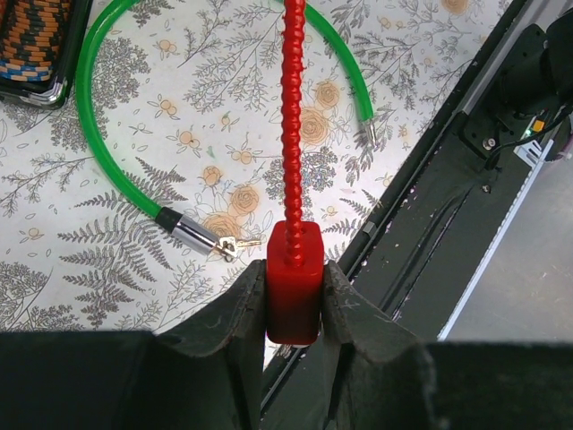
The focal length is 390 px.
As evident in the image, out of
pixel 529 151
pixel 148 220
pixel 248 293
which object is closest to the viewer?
pixel 248 293

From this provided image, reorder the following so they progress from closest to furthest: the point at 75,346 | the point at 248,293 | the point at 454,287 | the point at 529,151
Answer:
the point at 75,346 → the point at 248,293 → the point at 454,287 → the point at 529,151

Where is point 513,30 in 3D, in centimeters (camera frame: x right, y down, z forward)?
(29.3, -23.9, 48.5)

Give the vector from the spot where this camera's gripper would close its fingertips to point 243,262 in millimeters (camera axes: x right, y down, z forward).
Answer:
(-45, 26, 228)

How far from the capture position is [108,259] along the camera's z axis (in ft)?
1.144

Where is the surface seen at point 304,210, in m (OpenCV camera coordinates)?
(0.019, -0.004, 0.397)

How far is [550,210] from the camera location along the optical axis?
0.471 meters

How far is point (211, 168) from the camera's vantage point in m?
0.379

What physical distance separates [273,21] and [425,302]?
0.344 meters

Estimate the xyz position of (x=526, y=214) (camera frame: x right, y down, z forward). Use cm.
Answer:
(29.6, -0.1, 46.1)

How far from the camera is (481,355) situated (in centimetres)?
3.2

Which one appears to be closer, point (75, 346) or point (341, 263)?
point (75, 346)

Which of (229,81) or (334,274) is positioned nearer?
(334,274)

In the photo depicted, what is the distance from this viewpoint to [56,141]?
34.9 centimetres

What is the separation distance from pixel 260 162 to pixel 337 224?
0.103m

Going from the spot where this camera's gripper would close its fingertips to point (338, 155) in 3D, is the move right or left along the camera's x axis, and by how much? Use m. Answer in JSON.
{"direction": "right", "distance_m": 0.054}

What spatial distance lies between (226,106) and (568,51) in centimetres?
33.3

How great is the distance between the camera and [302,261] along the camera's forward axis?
12.1 centimetres

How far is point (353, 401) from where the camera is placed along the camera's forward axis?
0.216 feet

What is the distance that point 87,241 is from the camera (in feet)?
1.137

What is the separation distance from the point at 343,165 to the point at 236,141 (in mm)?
115

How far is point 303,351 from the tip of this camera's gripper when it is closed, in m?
0.259

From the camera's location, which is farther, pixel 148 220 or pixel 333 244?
pixel 333 244

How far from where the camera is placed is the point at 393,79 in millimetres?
438

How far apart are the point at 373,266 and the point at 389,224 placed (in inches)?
1.96

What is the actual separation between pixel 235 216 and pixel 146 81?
15.4cm

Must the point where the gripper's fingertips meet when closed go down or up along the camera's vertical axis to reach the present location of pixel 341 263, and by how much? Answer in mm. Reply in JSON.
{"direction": "down", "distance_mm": 31}
